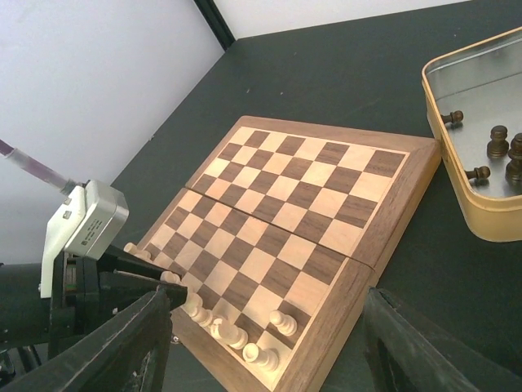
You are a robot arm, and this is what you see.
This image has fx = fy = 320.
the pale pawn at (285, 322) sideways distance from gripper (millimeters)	right by 17
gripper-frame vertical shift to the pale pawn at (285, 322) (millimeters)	down by 126
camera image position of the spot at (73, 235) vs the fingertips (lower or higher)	higher
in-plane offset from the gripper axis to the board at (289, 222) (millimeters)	right by 25, then down by 94
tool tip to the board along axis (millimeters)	210
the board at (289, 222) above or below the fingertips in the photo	above
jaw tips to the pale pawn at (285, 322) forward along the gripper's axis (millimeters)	110
